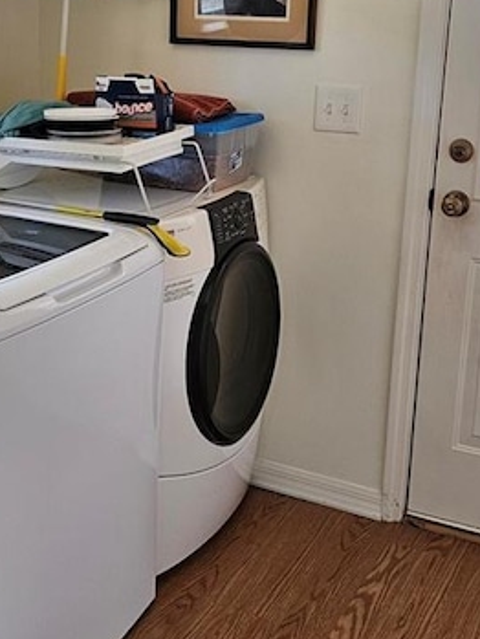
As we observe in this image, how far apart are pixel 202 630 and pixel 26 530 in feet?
2.25

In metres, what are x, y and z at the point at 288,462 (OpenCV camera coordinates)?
(0.13, 0.41, 3.01)

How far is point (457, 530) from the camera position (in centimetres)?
288

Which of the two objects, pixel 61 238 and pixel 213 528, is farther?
pixel 213 528

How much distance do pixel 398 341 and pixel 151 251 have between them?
87 centimetres

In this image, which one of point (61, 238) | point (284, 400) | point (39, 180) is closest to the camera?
point (61, 238)

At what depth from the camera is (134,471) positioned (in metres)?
2.25

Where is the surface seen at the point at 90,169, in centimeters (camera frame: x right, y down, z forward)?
(-32, -32, 222)

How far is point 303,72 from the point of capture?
271cm

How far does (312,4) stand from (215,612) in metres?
1.51

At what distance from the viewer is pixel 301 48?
2681mm

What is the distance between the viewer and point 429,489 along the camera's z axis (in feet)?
9.47

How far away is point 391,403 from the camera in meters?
2.84

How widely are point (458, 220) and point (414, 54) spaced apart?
426 millimetres

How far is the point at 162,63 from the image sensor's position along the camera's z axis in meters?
2.86

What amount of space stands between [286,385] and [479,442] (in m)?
0.53

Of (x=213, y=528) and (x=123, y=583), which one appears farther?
(x=213, y=528)

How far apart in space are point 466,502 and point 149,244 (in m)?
1.22

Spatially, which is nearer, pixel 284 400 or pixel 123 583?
pixel 123 583

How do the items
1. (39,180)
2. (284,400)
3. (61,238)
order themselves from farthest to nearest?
(284,400)
(39,180)
(61,238)

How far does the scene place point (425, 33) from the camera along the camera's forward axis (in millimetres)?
2545

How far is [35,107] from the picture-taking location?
7.68ft

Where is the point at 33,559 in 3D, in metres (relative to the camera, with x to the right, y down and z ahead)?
(-0.38, 0.45, 1.92)
